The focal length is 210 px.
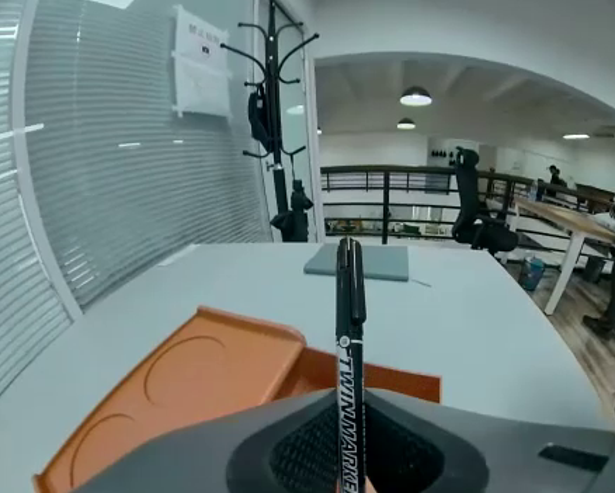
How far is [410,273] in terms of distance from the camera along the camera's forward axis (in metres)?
0.406

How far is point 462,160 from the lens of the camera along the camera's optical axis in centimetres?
153.7

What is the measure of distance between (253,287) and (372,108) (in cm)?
437.6

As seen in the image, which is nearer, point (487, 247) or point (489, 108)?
point (487, 247)

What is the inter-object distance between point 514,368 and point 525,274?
203.8 cm

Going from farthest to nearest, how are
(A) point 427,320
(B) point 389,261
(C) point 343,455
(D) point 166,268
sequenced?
(D) point 166,268
(B) point 389,261
(A) point 427,320
(C) point 343,455

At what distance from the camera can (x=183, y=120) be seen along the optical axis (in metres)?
0.761

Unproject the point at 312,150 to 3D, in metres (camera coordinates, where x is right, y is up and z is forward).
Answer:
(0.029, 0.960, 2.112)

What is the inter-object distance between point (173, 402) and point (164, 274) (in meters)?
0.536

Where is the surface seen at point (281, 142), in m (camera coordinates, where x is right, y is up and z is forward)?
(-0.122, 0.456, 0.926)

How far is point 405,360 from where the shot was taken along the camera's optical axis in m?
0.213

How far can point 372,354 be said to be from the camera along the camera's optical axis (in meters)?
0.232

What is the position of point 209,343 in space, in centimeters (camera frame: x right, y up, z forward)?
(-10.1, -9.3, 19.5)

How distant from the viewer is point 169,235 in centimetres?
74.0

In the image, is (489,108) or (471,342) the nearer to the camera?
(471,342)

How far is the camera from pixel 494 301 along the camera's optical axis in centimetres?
27.7

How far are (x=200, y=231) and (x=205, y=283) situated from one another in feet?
1.546

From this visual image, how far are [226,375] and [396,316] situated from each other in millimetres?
247

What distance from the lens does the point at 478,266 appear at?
40.1cm

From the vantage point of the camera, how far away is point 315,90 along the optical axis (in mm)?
2051

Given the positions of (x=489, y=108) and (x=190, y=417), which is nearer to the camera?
(x=190, y=417)

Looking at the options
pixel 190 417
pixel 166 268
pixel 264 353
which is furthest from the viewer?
pixel 166 268

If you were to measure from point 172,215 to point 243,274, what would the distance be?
1.530 feet
